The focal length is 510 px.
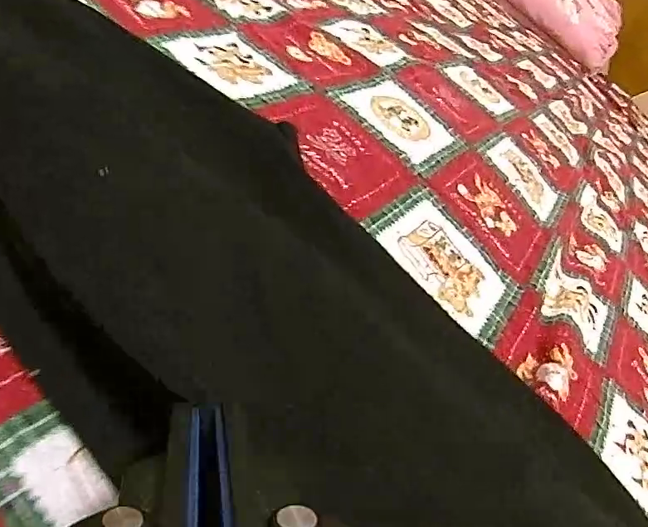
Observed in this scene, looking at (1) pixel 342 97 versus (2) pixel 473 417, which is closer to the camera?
(2) pixel 473 417

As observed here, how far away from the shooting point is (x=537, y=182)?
1.387 ft

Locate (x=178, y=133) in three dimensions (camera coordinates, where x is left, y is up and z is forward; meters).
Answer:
(0.064, 0.060, 0.221)

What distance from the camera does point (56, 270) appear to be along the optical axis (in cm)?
14.8

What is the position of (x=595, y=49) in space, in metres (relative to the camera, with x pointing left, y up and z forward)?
(-0.791, 0.578, 1.188)

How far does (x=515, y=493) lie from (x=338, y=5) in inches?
19.45

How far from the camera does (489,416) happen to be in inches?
7.24

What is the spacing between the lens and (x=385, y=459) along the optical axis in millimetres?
155

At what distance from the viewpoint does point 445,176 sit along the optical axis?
0.340m

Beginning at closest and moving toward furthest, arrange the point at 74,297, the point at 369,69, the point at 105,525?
the point at 105,525, the point at 74,297, the point at 369,69

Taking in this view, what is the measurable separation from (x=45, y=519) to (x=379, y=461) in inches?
4.04

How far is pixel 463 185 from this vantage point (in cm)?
34.5

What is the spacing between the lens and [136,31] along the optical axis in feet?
0.970

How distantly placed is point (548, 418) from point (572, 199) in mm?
306

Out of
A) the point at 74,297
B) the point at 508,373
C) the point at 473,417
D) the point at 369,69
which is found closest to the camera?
the point at 74,297

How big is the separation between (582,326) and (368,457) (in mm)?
225

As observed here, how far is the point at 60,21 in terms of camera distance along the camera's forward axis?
231 millimetres

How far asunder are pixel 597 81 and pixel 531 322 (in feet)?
4.131

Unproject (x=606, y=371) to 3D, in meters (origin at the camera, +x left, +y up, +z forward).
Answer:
(-0.186, -0.064, 0.288)

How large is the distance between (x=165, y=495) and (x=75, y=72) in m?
0.205

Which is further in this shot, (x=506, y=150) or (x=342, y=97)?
(x=506, y=150)

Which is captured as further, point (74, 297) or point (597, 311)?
point (597, 311)

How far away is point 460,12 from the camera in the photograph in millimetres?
851
